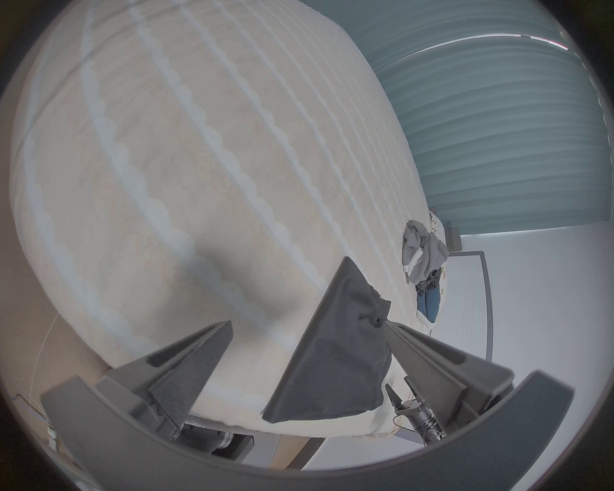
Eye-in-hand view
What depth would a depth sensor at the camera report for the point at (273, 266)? 162 mm
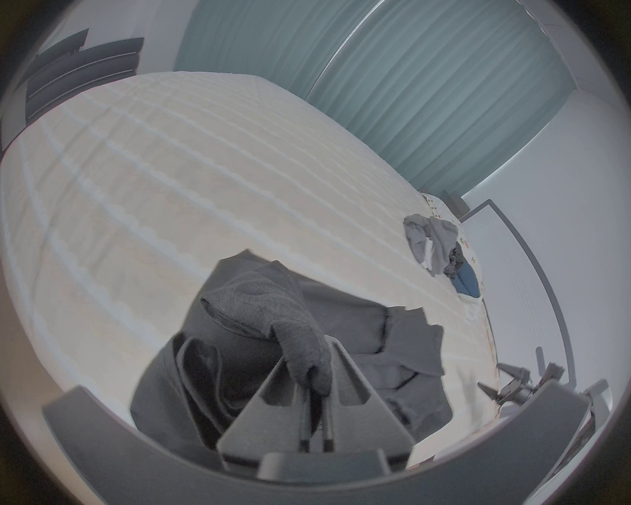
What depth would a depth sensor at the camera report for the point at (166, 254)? 140 mm
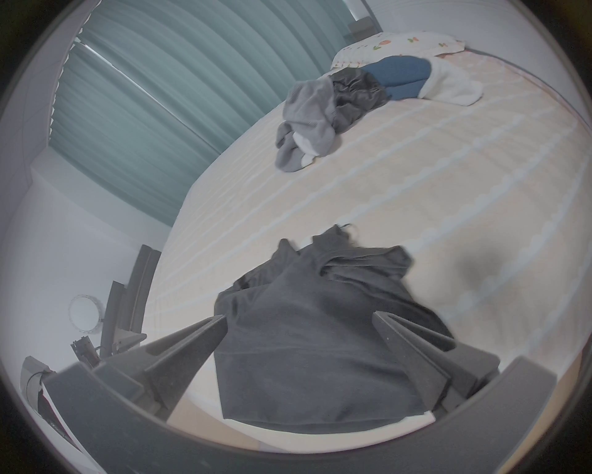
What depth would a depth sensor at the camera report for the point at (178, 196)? 1760 mm
